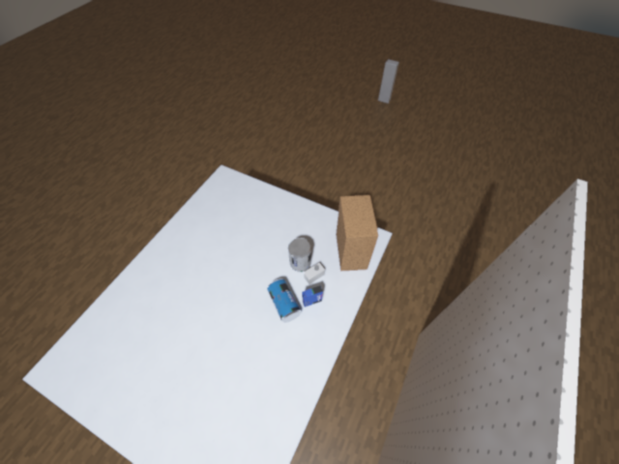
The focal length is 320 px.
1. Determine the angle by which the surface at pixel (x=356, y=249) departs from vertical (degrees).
0
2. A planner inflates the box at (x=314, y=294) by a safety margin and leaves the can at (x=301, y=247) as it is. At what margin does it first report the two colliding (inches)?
3.9
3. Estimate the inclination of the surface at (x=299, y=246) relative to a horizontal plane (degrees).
0
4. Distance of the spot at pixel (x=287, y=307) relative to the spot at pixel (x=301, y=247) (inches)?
7.5
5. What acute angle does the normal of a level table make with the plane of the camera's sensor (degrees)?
57
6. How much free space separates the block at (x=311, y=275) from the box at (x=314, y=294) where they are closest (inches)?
1.9
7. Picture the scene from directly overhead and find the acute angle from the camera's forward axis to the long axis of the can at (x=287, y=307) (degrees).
26
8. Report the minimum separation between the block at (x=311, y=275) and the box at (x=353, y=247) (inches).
2.2
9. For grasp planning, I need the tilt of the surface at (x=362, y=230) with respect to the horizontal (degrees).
0
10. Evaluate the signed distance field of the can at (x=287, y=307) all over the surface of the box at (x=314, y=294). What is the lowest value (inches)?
0.7
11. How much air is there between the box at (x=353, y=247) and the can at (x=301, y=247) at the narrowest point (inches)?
3.8
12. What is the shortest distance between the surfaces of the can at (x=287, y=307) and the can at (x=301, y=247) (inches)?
2.2
